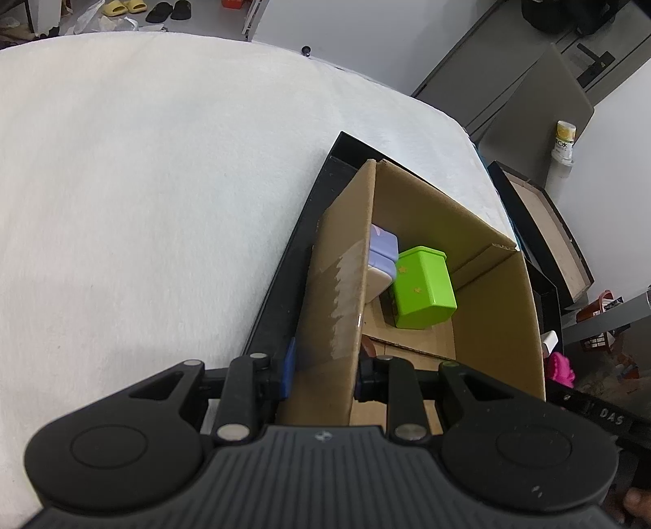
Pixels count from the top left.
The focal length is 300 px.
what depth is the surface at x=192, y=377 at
3.3 inches.

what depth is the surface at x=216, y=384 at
3.6 inches.

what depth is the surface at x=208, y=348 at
7.1 inches.

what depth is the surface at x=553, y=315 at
14.4 inches.

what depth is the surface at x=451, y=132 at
19.6 inches.

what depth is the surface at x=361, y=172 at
7.0 inches.

